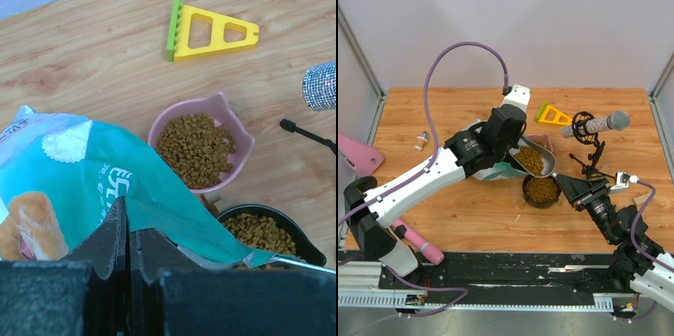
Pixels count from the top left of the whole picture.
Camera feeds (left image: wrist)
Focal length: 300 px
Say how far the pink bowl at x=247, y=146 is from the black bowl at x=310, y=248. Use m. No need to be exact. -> about 0.14 m
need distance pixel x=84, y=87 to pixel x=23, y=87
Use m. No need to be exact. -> about 0.11 m
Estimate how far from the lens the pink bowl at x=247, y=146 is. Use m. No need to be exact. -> about 0.39 m
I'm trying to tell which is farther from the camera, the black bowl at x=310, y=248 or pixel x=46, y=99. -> pixel x=46, y=99
